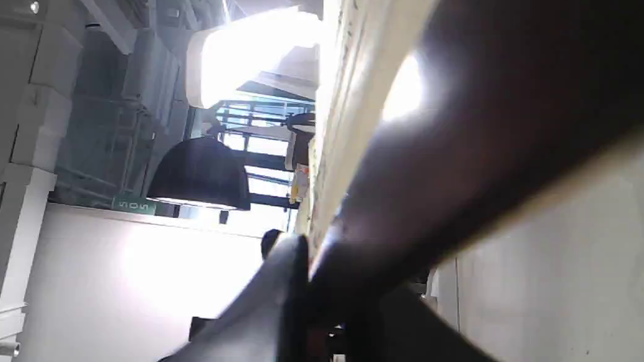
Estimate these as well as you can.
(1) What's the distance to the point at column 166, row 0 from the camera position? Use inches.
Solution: 235.4 in.
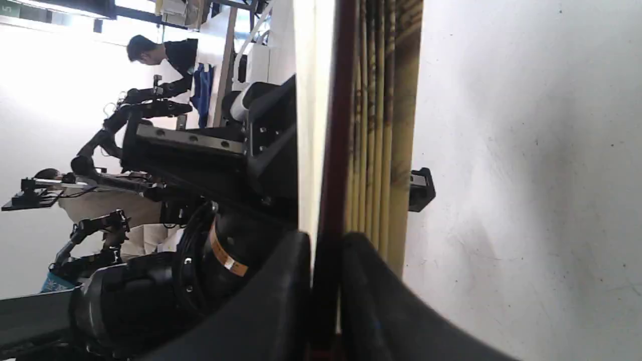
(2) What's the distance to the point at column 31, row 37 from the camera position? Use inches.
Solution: 146.3 in.
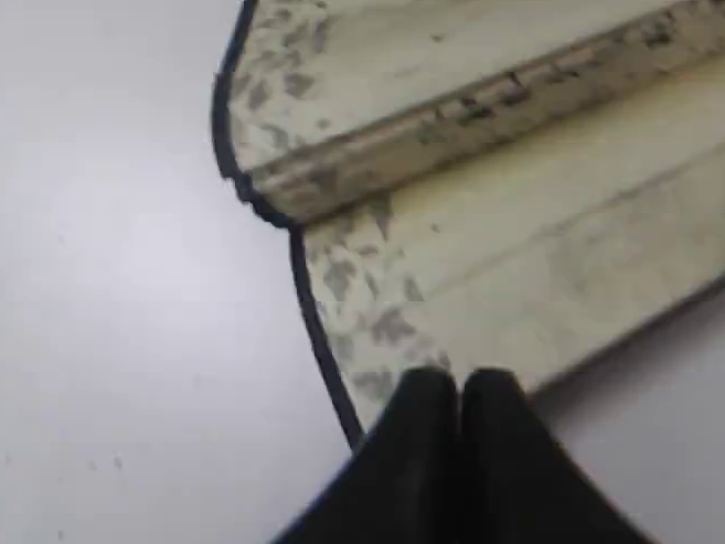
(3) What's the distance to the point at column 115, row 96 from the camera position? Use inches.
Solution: 10.1 in.
